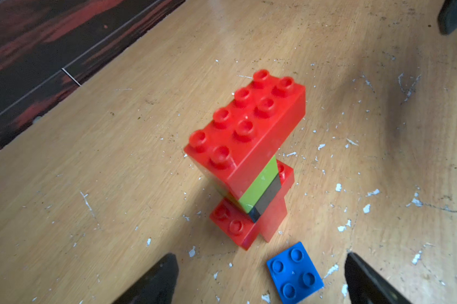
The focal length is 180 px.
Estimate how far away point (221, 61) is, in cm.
34.6
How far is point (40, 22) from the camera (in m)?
0.347
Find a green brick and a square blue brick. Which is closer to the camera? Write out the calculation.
Green brick: pixel (260, 185), depth ≈ 10.0 cm
Square blue brick: pixel (294, 275), depth ≈ 13.4 cm
Compare the depths: 10.0 < 13.4
Answer: green brick
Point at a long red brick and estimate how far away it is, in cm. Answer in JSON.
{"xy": [243, 114], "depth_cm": 9.0}
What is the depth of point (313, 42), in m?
0.325
